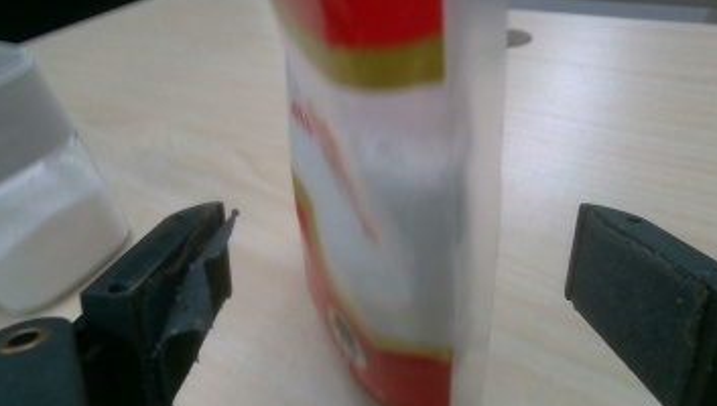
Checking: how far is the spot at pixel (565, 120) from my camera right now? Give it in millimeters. 294
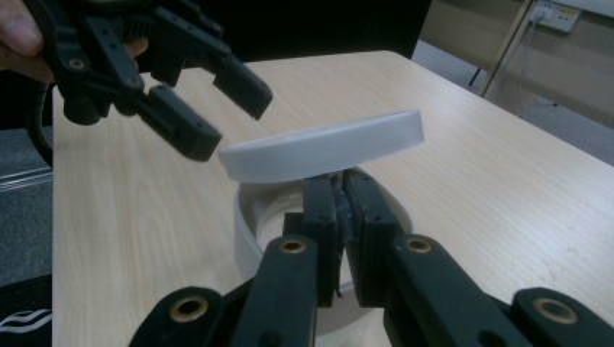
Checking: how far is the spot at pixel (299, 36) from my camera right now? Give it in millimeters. 1064
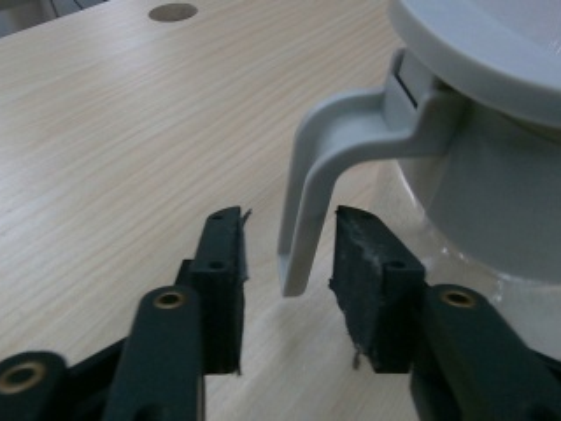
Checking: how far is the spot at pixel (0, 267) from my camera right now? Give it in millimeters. 170
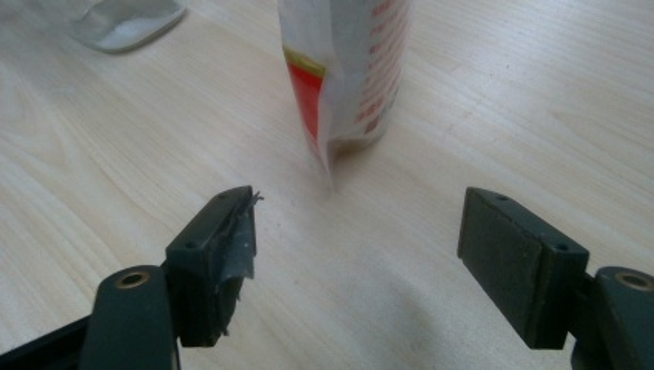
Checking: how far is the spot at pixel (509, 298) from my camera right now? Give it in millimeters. 77
